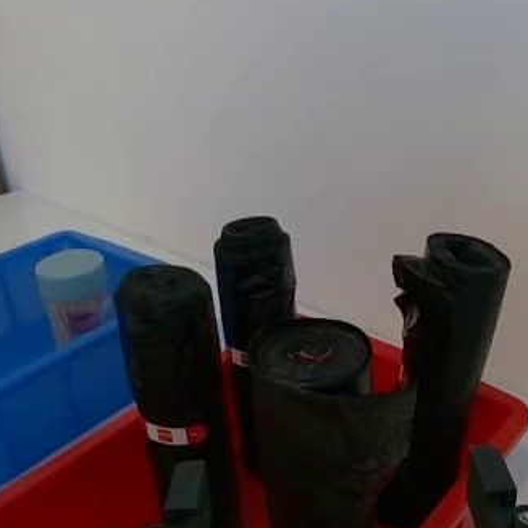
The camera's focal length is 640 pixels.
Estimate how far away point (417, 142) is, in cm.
44.8
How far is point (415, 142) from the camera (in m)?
0.449
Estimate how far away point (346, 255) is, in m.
0.536
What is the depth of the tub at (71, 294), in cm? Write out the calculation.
Physical size ≈ 4.9 cm
Opposite edges: (44, 303), (109, 285)
Size in the image = √((109 − 44)² + (303 − 285)²) = 67 px
Distance = focal length × physical size ÷ size in the image = 640 × 4.9 ÷ 67 = 46.8 cm
